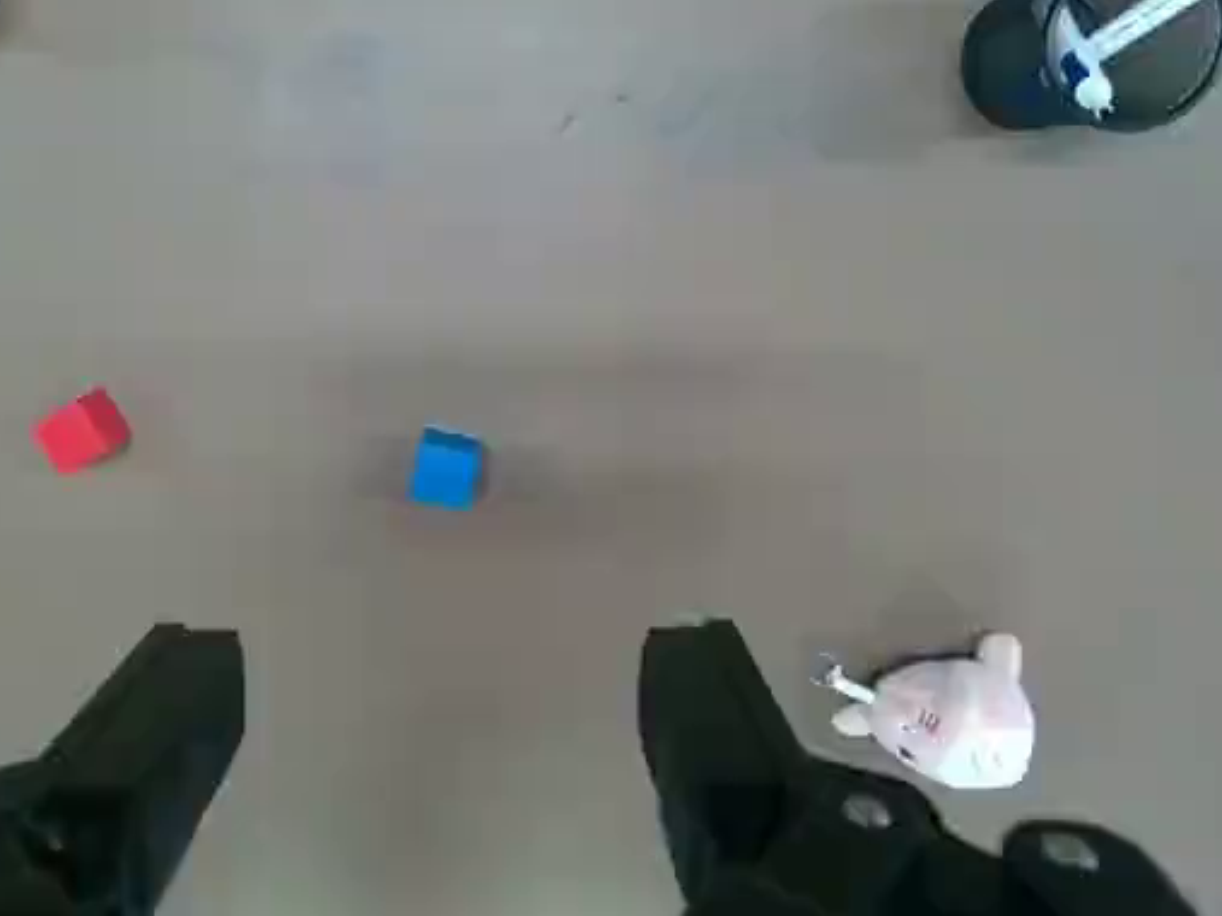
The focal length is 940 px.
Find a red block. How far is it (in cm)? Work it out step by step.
Pixel: (85, 432)
Endpoints: (68, 406), (98, 459)
Size in the image = √((98 - 68)² + (459 - 406)²) = 61 px
Real size ≈ 3.4 cm
Distance = focal length × real size / size in the image = 940 × 3.4 / 61 = 52.4 cm
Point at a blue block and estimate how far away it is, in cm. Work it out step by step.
Pixel: (449, 459)
Endpoints: (441, 504), (455, 433)
Size in the image = √((455 - 441)² + (504 - 433)²) = 72 px
Real size ≈ 4.2 cm
Distance = focal length × real size / size in the image = 940 × 4.2 / 72 = 54.8 cm
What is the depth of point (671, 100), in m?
0.536
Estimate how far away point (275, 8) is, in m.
0.524
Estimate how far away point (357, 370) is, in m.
0.564
